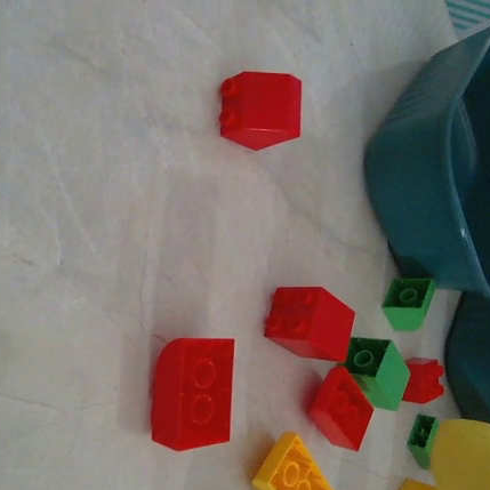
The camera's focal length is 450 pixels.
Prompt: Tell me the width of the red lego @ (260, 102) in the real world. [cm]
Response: 4.0cm.

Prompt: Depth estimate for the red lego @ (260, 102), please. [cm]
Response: 23.1cm.

